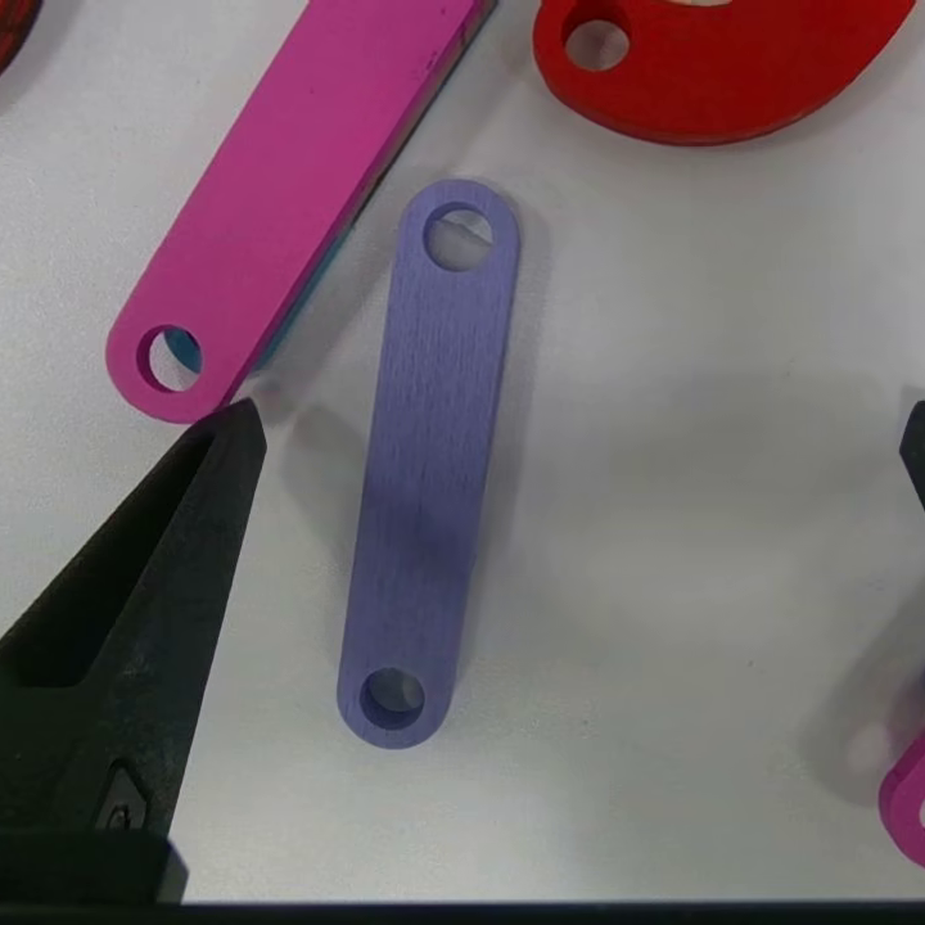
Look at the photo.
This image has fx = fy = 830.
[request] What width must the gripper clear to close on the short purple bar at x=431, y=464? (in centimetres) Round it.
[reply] 2 cm
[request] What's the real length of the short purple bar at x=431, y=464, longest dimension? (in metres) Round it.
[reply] 0.09 m
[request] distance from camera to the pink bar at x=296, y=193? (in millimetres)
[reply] 118 mm
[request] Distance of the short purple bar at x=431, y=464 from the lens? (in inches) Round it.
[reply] 5 in
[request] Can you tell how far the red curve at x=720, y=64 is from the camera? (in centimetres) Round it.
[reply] 12 cm
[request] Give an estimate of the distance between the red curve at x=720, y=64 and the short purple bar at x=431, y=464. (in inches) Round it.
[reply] 3 in
